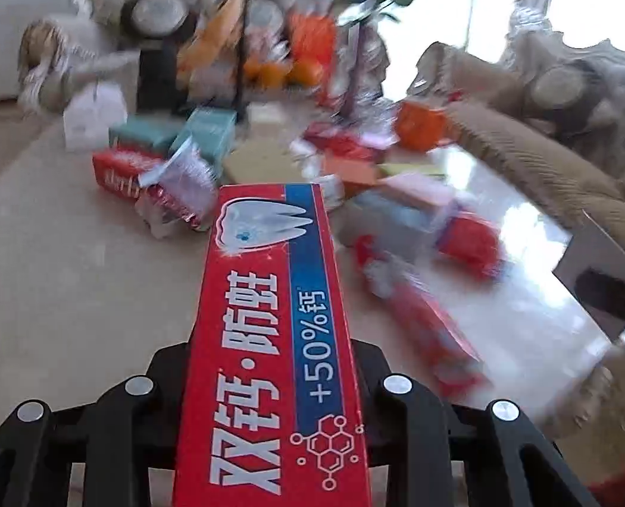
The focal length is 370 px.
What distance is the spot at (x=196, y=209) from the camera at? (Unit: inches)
10.9
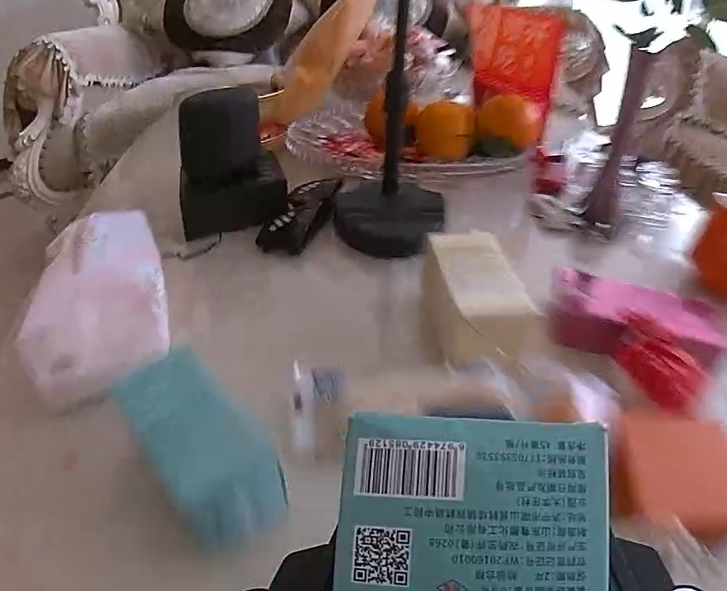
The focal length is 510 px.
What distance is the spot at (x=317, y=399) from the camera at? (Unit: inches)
10.3
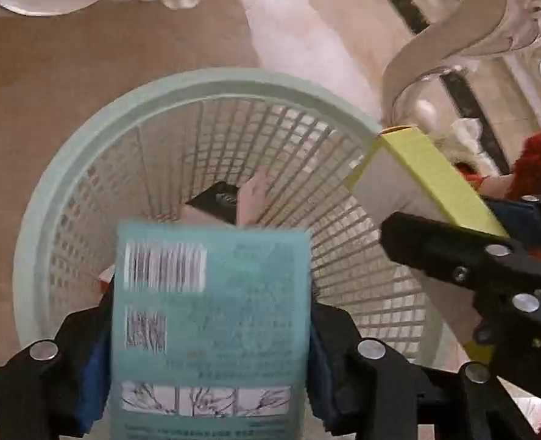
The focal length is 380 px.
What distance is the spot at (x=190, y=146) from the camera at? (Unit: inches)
9.7
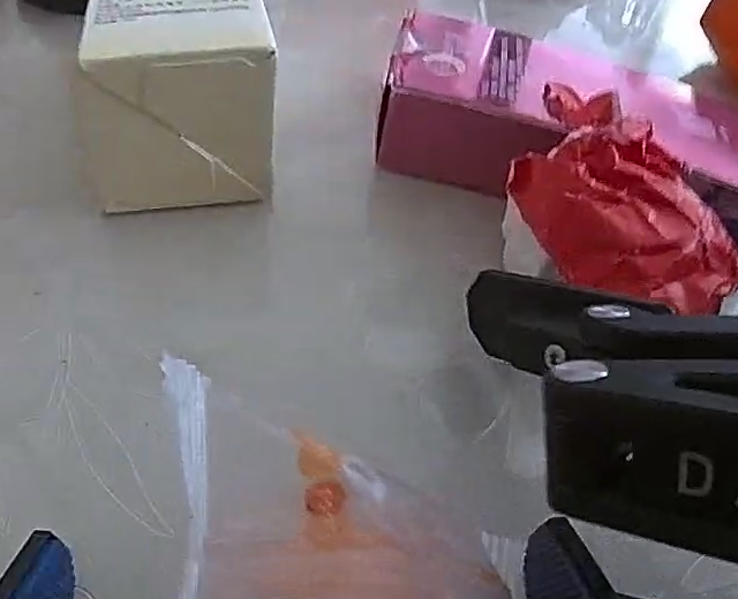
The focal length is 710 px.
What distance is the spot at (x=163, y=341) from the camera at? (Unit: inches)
5.8
